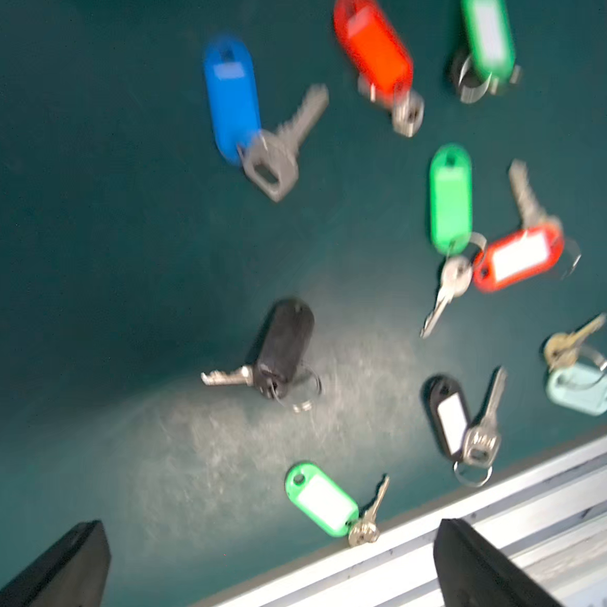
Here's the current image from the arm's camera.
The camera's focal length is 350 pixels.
estimated depth of the green tag at pixel 315,494 - 19 centimetres
the green tag at pixel 315,494 left or right of hand - right
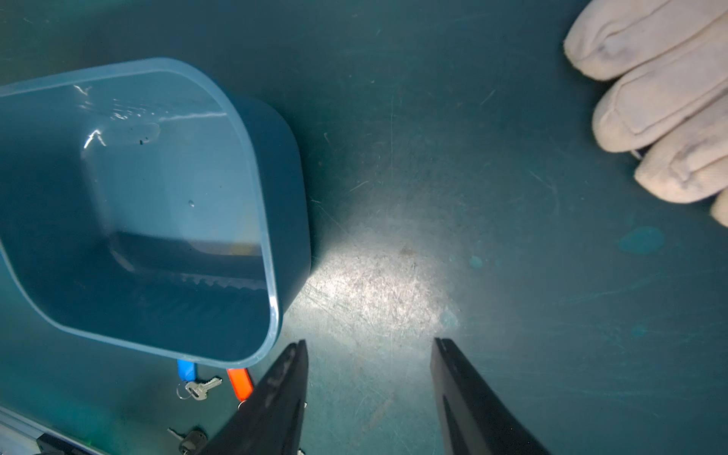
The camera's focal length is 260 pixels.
estimated depth of the soiled cream glove - 11 centimetres
the soiled cream glove left or right of hand - right
